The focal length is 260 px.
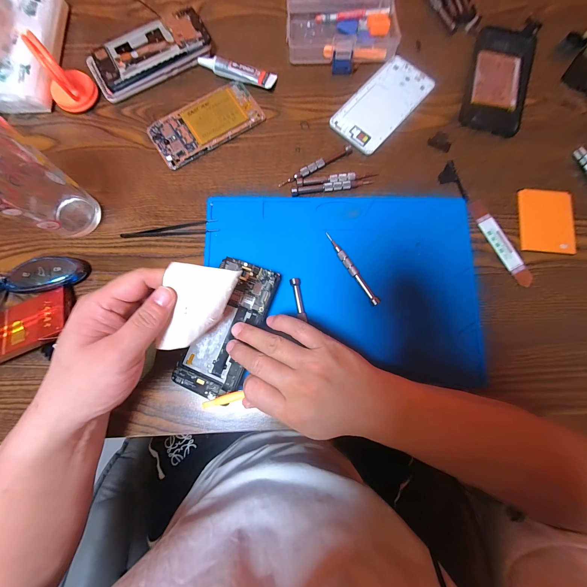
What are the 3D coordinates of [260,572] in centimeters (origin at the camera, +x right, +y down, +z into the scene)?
(-3.2, 27.3, 25.0)

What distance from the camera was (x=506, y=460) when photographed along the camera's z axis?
0.238m

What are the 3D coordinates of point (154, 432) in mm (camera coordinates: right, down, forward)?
(-151, 151, 278)

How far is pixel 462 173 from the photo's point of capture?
33.0cm

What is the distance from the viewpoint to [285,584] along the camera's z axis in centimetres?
24.6

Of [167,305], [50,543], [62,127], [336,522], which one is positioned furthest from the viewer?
[62,127]

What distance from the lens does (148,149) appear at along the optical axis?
334mm

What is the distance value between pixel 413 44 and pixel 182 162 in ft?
1.209

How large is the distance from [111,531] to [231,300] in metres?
0.488

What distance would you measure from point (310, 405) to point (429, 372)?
0.162 meters

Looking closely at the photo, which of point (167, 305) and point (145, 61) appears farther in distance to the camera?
point (145, 61)

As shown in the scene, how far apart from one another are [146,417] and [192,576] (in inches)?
5.90

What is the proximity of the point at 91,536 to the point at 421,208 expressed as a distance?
0.723m

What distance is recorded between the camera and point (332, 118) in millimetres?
338

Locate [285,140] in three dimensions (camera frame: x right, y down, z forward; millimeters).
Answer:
(-11, -201, 337)

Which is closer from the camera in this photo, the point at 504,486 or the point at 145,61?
the point at 504,486

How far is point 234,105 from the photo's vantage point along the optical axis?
1.093 ft

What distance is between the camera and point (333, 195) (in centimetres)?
32.3

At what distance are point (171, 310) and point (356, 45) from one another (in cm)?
42.5

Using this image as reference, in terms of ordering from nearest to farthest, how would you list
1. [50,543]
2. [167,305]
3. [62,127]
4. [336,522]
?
[167,305]
[50,543]
[336,522]
[62,127]

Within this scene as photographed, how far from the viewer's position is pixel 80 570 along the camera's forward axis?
40.6 centimetres

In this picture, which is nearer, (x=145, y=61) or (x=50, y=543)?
(x=50, y=543)

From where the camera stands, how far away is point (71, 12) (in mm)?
369
